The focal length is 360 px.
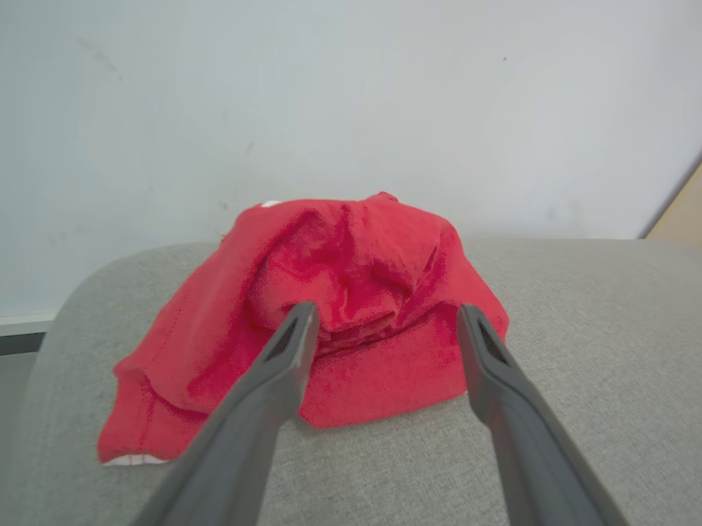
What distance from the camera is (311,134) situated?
1.698 ft

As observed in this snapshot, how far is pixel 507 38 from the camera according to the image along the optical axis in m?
0.515

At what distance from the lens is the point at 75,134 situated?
43.3cm

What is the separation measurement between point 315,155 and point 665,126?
2.601 ft

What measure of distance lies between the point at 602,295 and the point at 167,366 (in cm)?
37.3

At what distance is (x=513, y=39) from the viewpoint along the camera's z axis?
51.9 cm

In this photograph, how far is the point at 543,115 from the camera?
2.017ft

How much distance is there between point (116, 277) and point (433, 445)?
10.25 inches

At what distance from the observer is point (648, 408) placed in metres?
0.207

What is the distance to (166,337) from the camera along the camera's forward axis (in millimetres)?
166

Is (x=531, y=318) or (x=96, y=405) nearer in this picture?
(x=96, y=405)

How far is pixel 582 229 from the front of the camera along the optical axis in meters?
0.855

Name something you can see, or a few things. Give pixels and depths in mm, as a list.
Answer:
- seat [618, 350]: 256 mm

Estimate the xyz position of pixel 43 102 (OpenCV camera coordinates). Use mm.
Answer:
(-325, -170, 408)

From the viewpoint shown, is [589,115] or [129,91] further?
[589,115]

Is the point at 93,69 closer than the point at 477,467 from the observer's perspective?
No

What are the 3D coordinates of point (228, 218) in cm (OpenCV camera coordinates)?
(-17.8, -6.5, 55.0)

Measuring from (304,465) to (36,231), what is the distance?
504 millimetres
